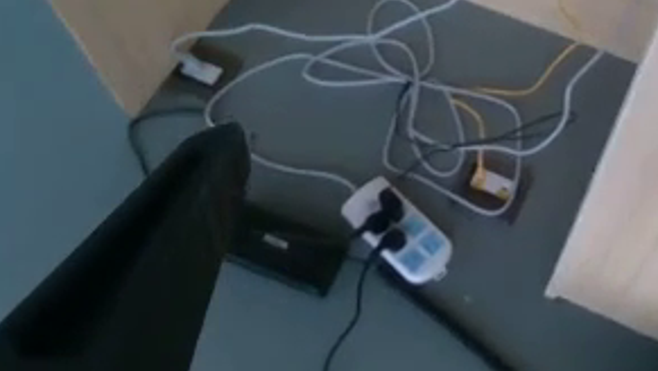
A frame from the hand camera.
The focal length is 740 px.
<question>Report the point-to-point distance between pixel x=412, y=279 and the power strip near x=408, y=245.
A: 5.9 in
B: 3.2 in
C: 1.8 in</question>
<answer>C: 1.8 in</answer>
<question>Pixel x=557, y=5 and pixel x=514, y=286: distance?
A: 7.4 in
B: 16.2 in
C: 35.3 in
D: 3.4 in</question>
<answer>B: 16.2 in</answer>
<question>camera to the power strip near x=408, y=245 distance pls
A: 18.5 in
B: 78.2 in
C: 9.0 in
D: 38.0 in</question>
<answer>D: 38.0 in</answer>
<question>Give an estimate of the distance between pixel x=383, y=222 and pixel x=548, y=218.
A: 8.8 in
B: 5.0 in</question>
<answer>A: 8.8 in</answer>
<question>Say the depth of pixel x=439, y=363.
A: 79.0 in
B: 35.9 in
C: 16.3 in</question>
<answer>B: 35.9 in</answer>
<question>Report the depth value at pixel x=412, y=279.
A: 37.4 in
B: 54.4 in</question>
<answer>A: 37.4 in</answer>
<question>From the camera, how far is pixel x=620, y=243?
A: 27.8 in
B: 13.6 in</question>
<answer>A: 27.8 in</answer>
